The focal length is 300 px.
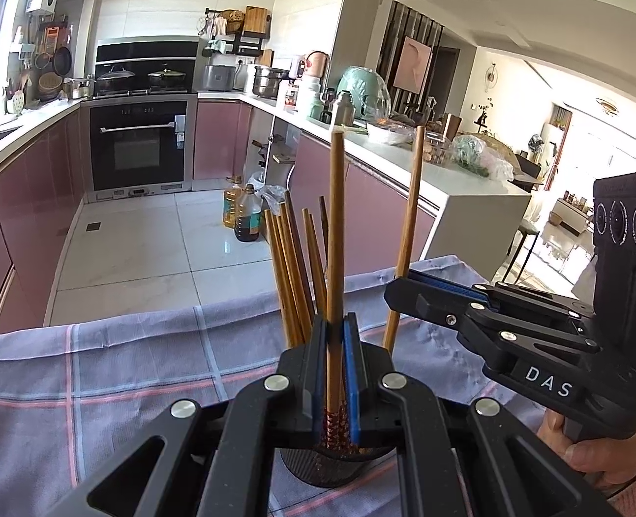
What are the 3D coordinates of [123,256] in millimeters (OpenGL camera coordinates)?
(-1081, 3, -1434)

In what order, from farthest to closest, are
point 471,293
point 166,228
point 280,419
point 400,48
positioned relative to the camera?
point 400,48 → point 166,228 → point 471,293 → point 280,419

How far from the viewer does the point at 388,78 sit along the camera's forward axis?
2993 mm

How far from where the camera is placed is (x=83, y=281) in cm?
120.8

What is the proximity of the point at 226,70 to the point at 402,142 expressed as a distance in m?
1.65

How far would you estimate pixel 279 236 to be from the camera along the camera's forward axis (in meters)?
0.19

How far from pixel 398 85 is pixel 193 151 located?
2479mm

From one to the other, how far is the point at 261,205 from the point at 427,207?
1.20m

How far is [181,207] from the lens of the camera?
1977 millimetres

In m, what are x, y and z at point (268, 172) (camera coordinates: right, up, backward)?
(-0.293, 0.500, -1.707)

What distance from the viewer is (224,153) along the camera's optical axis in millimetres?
2153

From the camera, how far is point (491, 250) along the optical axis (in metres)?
0.95

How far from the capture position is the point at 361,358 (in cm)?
9.1

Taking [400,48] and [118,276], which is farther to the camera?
[400,48]

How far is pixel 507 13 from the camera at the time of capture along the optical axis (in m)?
1.89

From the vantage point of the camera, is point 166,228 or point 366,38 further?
point 166,228

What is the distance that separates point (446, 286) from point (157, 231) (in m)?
1.88

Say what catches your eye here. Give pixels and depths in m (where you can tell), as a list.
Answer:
- checked cloth [84, 380]
- holder [329, 467]: 0.178 m
